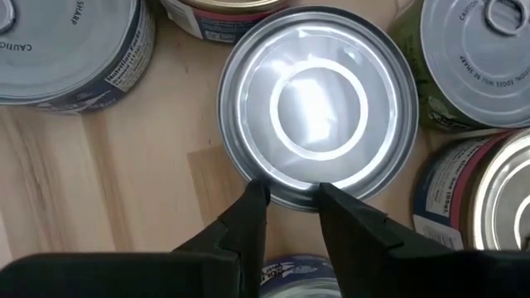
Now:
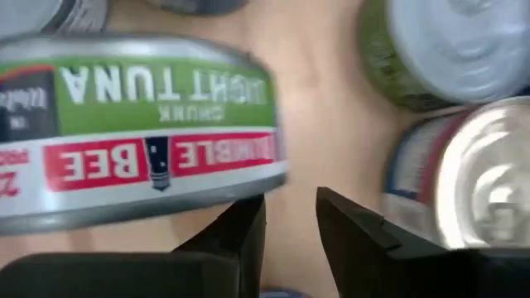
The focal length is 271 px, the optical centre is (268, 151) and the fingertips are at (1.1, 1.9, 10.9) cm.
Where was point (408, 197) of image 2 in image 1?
[438, 221]
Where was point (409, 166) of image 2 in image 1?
[439, 188]
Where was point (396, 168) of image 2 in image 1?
[426, 189]
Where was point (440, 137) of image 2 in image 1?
[474, 158]
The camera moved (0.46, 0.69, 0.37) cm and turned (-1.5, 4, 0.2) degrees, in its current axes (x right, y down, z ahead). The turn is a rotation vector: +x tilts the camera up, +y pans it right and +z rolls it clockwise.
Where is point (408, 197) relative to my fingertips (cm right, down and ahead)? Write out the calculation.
Same point in image 1: (438, 221)
Lens distortion: small, but the point shifts too little to triangulate reliably
Depth ≈ 12.6 cm
Right of the camera = (x − centre x) × depth / focal length = (408 − 268) × 12.6 / 271 = 6.5 cm
Down from the camera = (y − centre y) × depth / focal length = (197 − 151) × 12.6 / 271 = 2.1 cm
From the fingertips = (right, down, depth) − fingertips = (6.5, 2.1, 12.6) − (1.1, 1.9, 10.9) = (5.4, 0.2, 1.7) cm
Between the fingers? no
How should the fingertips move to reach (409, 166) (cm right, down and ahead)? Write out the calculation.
Same point in image 1: (439, 188)
Lens distortion: small
With the camera's turn undone = (439, 188) rotated by (1.5, -4, -0.2) degrees = (413, 179)
Shift in y = 179 − 166 = 13 px
Pixels from centre = 179 − 151 = 28 px
Depth = (focal length × move down − pixels from centre × move ahead) / shift = (271 × 0.69 − 28 × 0.37) / 13 = (186.99 − 10.36) / 13 = 176.63 / 13 = 13.6 cm
Right of the camera = (x − centre x) × depth / focal length = (409 − 268) × 13.6 / 271 = 7.1 cm
Down from the camera = (y − centre y) × depth / focal length = (166 − 151) × 13.6 / 271 = 0.8 cm
From the fingertips = (right, down, depth) − fingertips = (7.1, 0.8, 13.6) − (1.1, 1.9, 10.9) = (6.0, -1.1, 2.7) cm
Between the fingers? no
